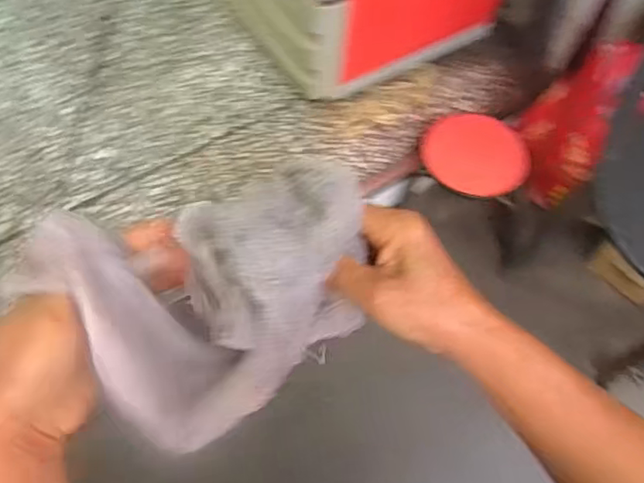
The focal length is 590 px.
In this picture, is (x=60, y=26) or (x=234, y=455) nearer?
(x=234, y=455)

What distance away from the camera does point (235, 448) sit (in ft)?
3.700

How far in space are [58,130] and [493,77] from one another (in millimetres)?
949

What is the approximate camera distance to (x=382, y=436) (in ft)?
3.819

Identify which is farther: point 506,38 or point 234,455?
point 506,38

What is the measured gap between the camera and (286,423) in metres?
1.163

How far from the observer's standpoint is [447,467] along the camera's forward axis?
44.50 inches

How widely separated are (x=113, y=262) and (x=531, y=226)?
3.668ft

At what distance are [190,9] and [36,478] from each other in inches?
51.67

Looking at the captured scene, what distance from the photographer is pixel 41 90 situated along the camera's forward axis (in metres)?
1.301

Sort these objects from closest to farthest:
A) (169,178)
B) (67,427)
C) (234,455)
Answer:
(67,427)
(234,455)
(169,178)

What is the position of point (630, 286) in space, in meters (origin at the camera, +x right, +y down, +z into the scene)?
(0.630, 0.091, 1.226)

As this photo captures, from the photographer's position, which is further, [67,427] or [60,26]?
[60,26]

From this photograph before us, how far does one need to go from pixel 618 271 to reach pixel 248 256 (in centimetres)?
115.0

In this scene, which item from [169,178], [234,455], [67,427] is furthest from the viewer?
[169,178]

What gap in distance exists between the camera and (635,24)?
3.803 ft

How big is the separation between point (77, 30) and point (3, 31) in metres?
0.162

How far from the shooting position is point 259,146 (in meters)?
1.296

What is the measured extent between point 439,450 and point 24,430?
38.84 inches

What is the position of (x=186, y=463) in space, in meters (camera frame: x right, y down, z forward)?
(-0.248, 0.406, 1.085)

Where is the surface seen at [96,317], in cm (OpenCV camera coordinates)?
(-10.7, 3.6, 28.1)

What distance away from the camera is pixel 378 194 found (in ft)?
4.142

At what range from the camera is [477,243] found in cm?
134.9
